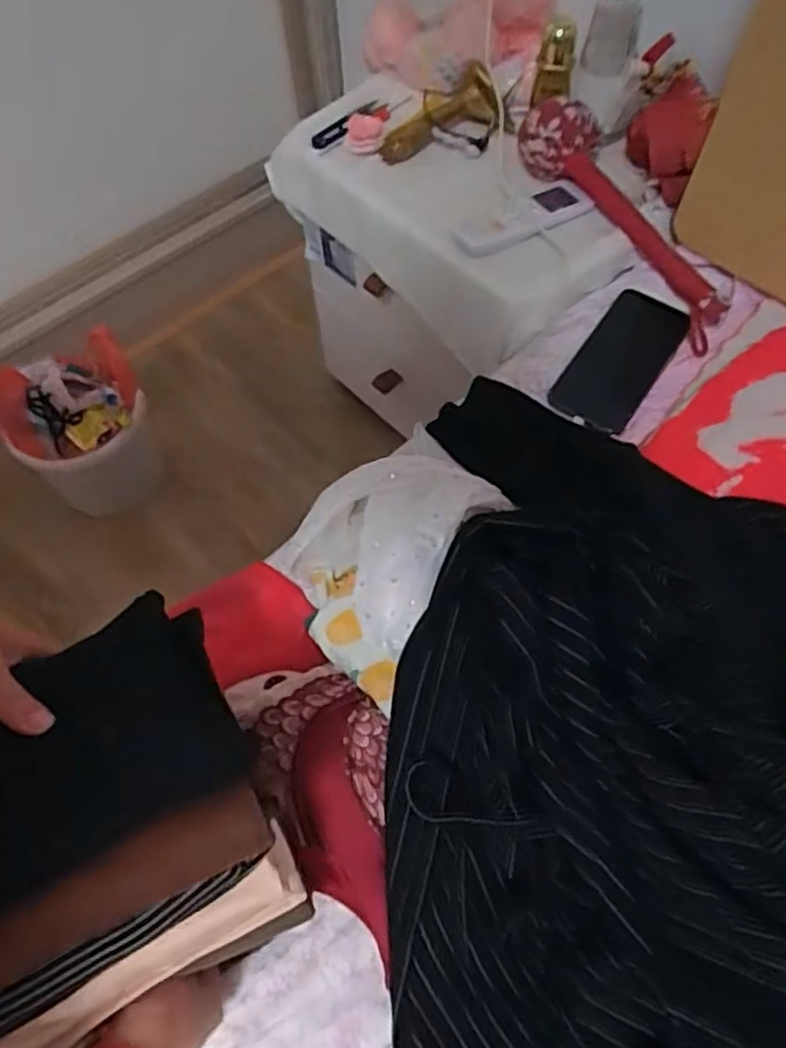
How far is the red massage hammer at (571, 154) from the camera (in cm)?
74.7
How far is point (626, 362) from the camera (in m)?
0.71
